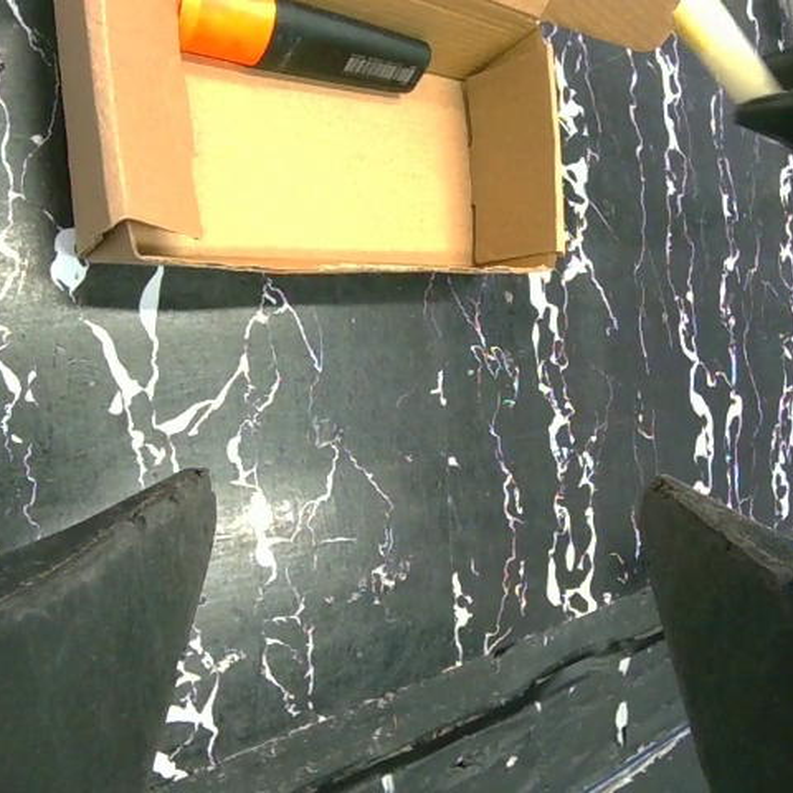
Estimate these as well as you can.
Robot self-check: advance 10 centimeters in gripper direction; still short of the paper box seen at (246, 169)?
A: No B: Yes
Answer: B: Yes
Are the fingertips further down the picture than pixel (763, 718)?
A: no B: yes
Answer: A: no
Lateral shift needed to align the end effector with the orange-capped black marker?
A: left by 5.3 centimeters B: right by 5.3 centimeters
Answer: A: left by 5.3 centimeters
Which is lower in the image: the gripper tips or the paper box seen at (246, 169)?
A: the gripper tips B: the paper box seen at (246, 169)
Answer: A: the gripper tips
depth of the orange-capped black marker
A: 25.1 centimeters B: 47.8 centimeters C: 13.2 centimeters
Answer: A: 25.1 centimeters
